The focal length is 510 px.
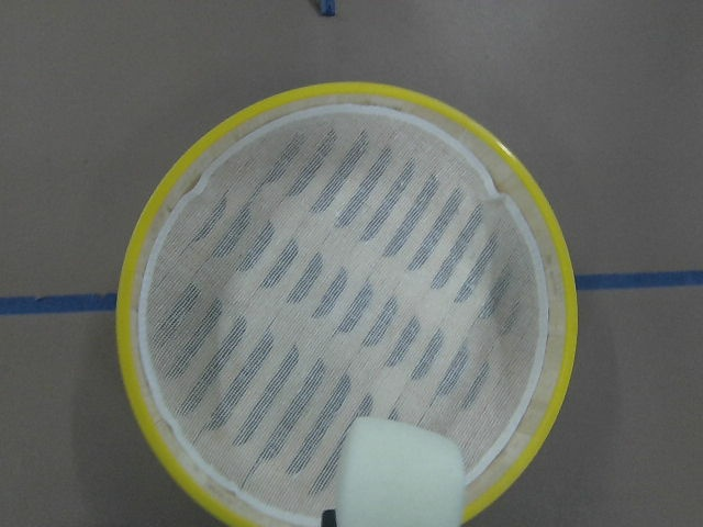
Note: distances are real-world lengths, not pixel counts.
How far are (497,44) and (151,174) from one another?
23.8 cm

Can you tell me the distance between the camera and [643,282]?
0.332m

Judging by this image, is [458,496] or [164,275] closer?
[458,496]

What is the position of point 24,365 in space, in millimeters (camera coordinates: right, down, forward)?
(-180, 55, 279)

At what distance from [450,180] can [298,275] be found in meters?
0.102

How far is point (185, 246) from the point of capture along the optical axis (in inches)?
10.28

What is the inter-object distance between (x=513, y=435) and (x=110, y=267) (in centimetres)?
24.0

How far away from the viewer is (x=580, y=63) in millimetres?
347

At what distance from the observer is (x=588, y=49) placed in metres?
0.350

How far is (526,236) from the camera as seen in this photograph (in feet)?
0.916

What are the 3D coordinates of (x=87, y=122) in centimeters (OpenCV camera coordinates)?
(-15.5, -8.4, 29.8)

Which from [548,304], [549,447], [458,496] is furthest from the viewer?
[549,447]

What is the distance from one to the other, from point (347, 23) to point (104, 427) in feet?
0.928

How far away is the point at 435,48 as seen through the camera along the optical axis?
0.334m

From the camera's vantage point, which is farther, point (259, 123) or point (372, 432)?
point (259, 123)

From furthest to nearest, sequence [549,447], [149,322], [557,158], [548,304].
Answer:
[557,158]
[549,447]
[548,304]
[149,322]

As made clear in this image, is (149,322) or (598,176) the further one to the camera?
(598,176)

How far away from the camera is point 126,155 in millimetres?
298

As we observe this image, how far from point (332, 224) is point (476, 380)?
0.117 metres

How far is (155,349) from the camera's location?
0.829 feet

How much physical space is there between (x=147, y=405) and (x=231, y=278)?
0.075 m

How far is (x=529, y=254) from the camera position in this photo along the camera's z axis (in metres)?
0.279

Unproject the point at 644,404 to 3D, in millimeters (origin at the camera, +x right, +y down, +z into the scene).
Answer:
(185, 88, 321)
